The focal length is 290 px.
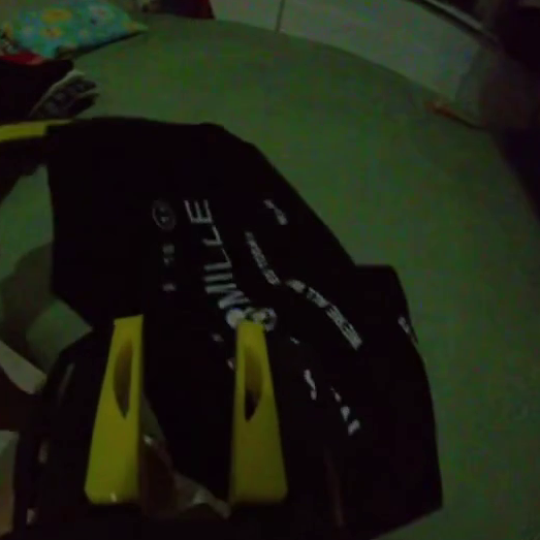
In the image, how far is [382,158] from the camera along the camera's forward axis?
646mm

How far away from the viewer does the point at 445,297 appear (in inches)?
17.59

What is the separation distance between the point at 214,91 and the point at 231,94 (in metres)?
0.047

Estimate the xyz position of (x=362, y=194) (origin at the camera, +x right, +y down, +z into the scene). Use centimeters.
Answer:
(17.5, -14.2, 54.0)

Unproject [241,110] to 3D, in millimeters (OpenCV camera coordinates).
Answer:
(-49, -374, 644)

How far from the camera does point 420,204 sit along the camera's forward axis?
0.576 metres

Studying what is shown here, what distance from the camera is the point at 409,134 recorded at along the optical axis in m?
0.790

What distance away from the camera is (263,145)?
56.9 centimetres

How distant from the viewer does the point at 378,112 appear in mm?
834

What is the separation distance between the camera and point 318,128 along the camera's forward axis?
660 mm

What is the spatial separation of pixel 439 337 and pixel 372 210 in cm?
23.9

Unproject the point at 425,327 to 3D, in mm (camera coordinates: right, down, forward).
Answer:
(235, 73, 406)

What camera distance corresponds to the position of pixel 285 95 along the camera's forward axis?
750 mm

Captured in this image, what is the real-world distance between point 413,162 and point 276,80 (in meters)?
0.461

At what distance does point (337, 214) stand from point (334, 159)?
0.168 m

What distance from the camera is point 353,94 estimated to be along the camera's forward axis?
0.884 metres
